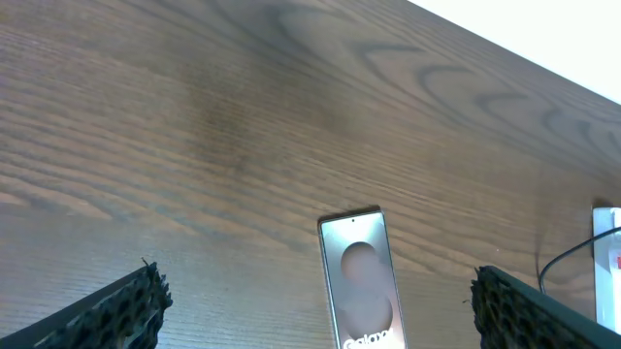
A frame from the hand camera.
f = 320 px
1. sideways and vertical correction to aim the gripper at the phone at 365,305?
Needs 0.056 m right and 0.203 m down to point at the phone at 365,305.
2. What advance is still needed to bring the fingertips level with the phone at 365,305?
0.171 m.
